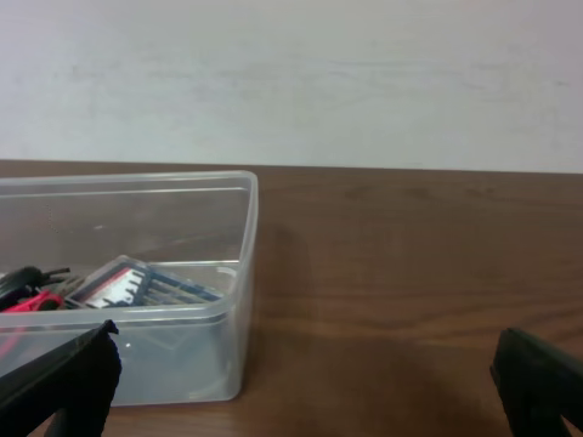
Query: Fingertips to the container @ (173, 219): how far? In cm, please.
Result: The straight-line distance between the gripper tips and the container is 32.0 centimetres.
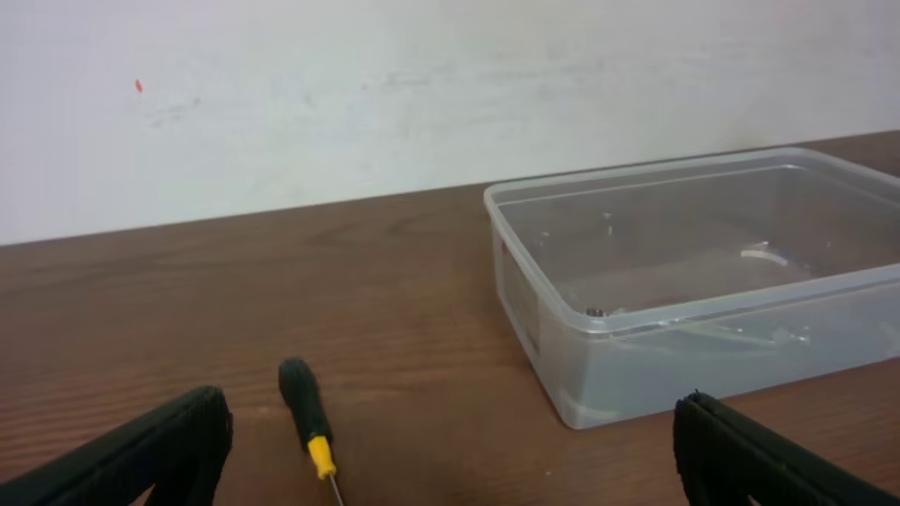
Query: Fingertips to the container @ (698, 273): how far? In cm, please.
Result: The straight-line distance between the gripper tips and the container is 39.7 centimetres.
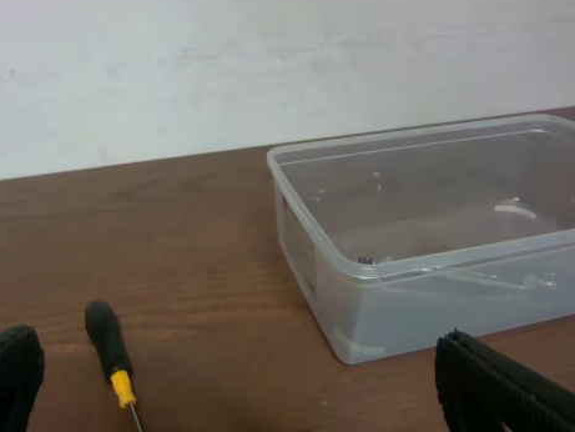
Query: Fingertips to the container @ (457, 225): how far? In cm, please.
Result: The straight-line distance between the gripper tips and the container is 39.8 centimetres.
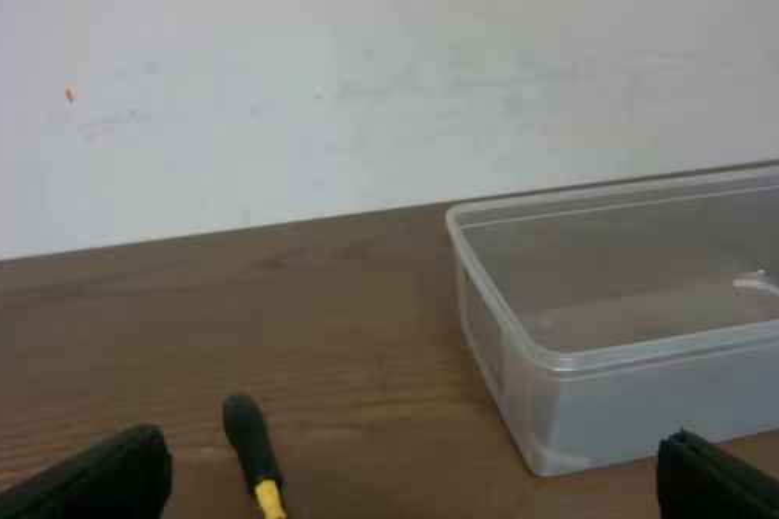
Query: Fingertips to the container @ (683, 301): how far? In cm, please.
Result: The straight-line distance between the gripper tips and the container is 39.6 centimetres.
